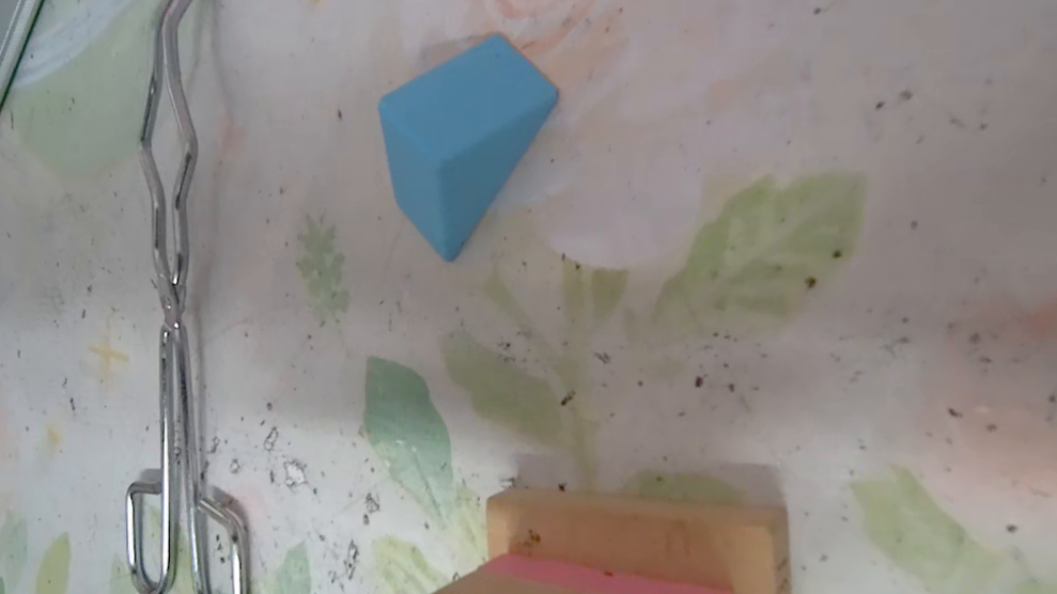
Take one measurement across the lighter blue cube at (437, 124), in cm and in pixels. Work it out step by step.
Physical size ≈ 3.7 cm
Endpoints: (390, 93), (511, 174)
Size in the image = sqrt((511 - 390)^2 + (174 - 93)^2) = 146 px
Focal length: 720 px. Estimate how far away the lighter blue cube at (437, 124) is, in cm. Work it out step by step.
Depth = focal length * physical size / size in the image = 720 * 3.7 / 146 = 18.2 cm
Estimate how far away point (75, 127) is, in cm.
32.1
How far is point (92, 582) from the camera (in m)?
0.334
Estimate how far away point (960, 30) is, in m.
0.141
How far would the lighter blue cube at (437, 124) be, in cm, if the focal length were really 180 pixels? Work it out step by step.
Depth = focal length * physical size / size in the image = 180 * 3.7 / 146 = 4.6 cm
